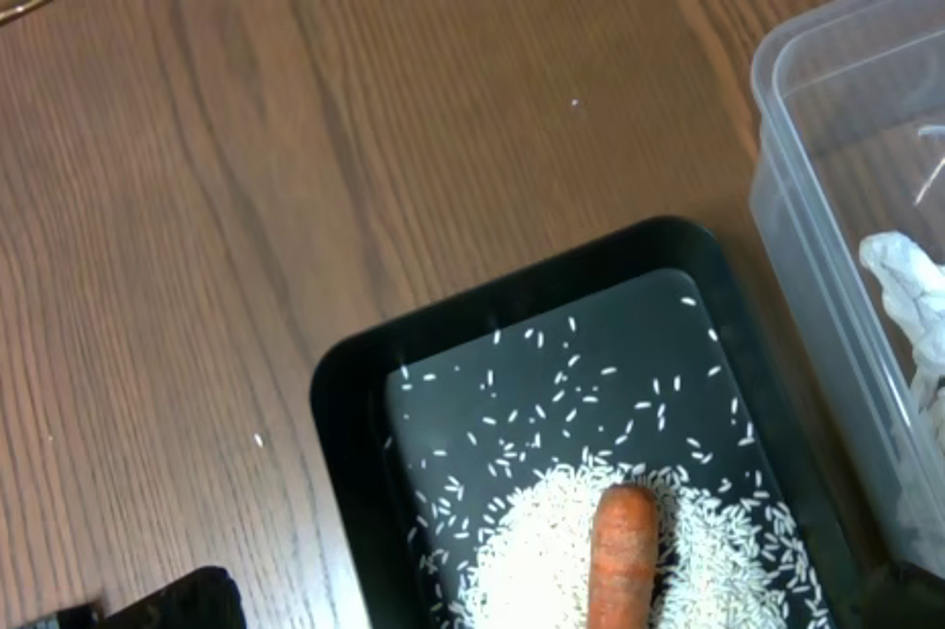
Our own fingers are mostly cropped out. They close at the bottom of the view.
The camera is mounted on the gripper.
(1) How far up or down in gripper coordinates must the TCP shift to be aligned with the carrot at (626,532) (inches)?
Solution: down 4
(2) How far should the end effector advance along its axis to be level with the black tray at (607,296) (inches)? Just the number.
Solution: 9
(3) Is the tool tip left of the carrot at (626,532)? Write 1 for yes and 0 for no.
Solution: 1
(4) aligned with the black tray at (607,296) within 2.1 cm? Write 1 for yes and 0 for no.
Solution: 0
